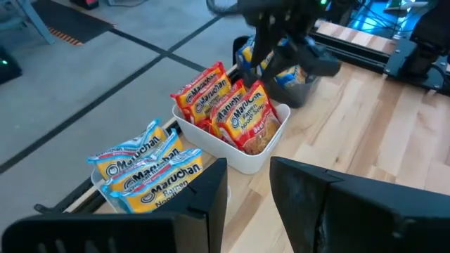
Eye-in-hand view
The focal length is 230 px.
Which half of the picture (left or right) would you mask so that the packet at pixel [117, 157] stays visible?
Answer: right
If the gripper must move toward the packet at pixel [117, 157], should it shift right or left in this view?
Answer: left
